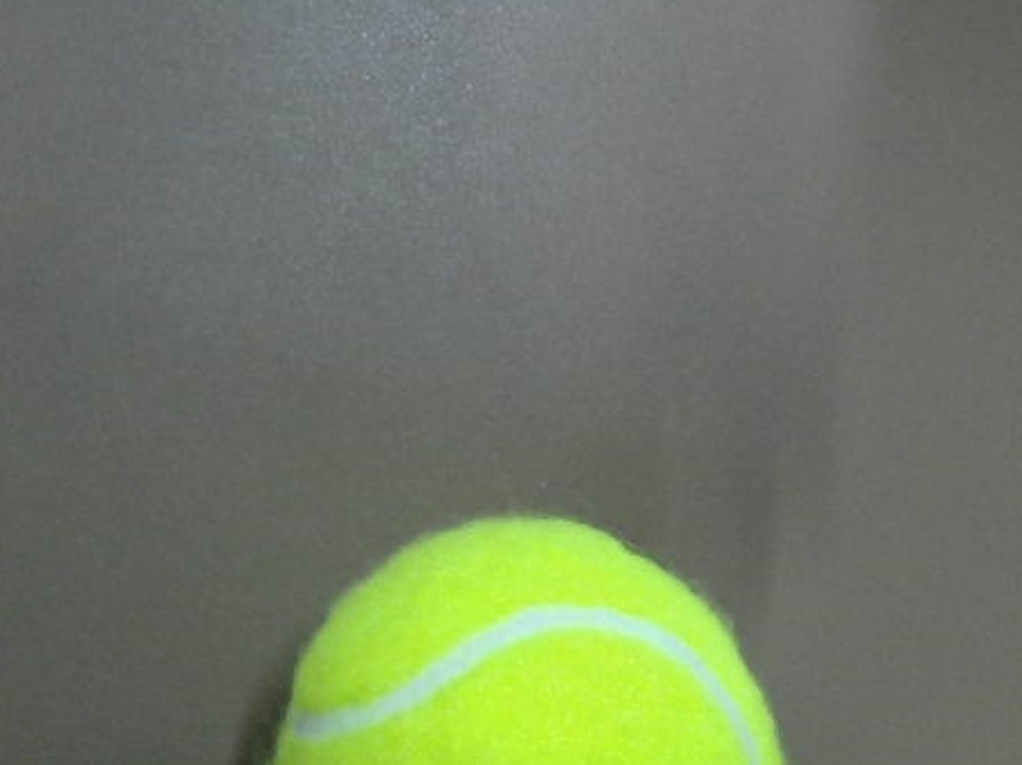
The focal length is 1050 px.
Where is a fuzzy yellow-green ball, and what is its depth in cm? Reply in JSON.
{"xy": [529, 668], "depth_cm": 13.6}
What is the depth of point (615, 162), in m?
0.208
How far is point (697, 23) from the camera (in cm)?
21.8
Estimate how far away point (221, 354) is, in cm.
18.1
